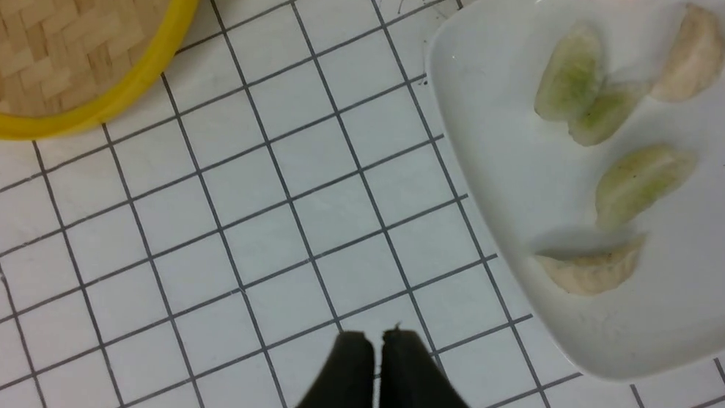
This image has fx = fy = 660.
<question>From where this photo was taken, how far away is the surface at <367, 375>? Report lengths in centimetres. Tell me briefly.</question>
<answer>Close to 9.6 cm.</answer>
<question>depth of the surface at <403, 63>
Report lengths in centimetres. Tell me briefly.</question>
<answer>41.2 cm, roughly.</answer>
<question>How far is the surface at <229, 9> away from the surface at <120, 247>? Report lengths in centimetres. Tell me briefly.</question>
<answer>~16.7 cm</answer>
